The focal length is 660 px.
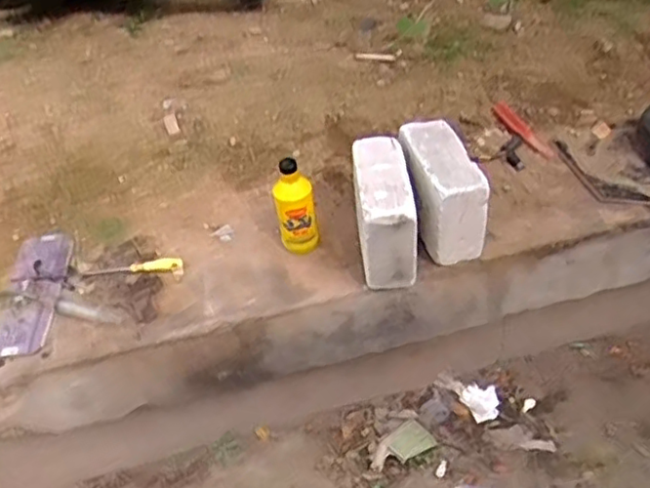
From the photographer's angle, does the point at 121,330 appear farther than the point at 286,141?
No

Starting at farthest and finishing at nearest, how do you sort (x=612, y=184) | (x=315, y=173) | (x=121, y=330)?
(x=315, y=173) > (x=612, y=184) > (x=121, y=330)

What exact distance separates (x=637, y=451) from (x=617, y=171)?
641 mm

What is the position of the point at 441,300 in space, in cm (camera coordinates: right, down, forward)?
(24.1, 11.6, 137.4)

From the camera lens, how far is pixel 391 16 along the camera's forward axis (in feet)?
5.737

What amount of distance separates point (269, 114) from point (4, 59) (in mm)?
766

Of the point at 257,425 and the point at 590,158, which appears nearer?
the point at 590,158

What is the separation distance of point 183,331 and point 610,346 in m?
1.056

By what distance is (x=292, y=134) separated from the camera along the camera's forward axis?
5.065ft

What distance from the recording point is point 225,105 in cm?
156.1

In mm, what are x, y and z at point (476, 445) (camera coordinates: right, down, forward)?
(353, 469, 1546)

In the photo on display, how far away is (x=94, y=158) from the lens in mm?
1511

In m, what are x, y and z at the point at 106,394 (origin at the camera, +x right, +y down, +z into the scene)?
(-0.423, 0.292, 1.288)

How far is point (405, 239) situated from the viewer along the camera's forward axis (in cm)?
119.5

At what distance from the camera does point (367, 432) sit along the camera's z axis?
159.4 cm

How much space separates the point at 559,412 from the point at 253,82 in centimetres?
107.1

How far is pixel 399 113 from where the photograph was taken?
1.566 m

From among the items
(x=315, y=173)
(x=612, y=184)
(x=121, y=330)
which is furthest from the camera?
(x=315, y=173)

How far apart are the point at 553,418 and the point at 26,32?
5.603ft

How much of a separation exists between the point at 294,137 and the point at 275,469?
2.560ft

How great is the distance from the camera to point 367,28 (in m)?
1.697

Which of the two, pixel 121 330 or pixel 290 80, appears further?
pixel 290 80

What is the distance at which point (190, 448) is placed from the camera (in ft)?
5.234
